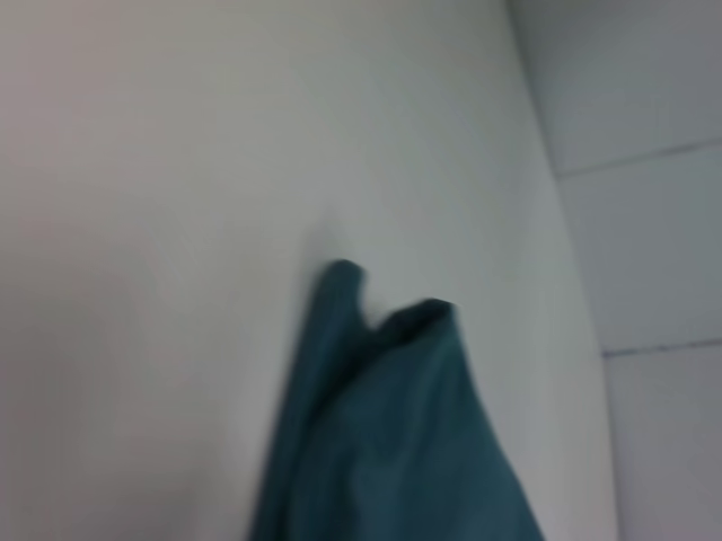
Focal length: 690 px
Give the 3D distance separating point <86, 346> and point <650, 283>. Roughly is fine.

The distance is about 108 cm.

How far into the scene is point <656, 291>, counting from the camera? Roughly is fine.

Point <656, 291> sits about 110 cm away.

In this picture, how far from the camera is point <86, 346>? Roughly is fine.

15 cm from the camera.

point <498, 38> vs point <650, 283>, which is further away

Point <650, 283> is further away.

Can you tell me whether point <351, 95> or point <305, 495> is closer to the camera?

Point <305, 495>, by the look of it.

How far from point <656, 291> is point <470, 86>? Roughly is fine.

That's roughly 66 cm.

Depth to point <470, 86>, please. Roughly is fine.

59 cm.

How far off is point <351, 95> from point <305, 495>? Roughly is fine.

My estimate is 19 cm.

